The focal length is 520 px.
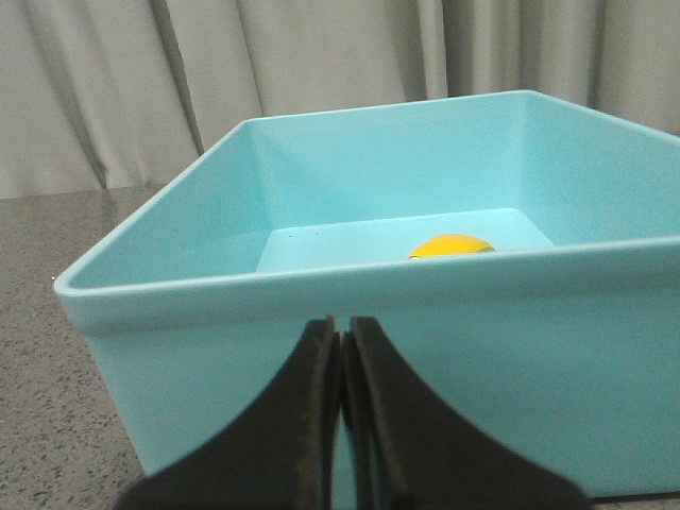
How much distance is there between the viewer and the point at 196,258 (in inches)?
10.46

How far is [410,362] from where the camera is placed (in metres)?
0.160

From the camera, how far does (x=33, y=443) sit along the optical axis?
24.4 cm

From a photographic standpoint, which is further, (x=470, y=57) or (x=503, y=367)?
(x=470, y=57)

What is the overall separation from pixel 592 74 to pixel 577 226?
41.9 centimetres

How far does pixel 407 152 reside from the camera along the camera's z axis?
0.442 m

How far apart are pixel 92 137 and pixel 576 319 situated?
64.7cm

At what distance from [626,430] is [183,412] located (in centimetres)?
14.4

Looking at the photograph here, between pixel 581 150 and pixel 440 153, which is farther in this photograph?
pixel 440 153

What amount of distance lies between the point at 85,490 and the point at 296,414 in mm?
186

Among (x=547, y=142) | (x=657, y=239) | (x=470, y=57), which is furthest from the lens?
(x=470, y=57)

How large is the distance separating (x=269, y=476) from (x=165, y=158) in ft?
2.121

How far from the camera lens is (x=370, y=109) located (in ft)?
1.416

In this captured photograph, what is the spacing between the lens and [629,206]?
275mm

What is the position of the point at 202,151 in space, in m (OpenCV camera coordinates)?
(-0.178, -0.103, 0.673)

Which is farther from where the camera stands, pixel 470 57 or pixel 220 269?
pixel 470 57

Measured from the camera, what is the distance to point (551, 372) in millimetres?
161

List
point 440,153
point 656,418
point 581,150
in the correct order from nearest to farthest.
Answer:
point 656,418, point 581,150, point 440,153

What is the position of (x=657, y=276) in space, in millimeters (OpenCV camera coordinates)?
(88, 13, 146)

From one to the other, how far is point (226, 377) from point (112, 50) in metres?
0.556

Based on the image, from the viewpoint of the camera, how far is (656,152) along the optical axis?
0.249 meters

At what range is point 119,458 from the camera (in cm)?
22.9

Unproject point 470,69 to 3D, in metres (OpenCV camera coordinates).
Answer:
(0.165, -0.206, 0.668)
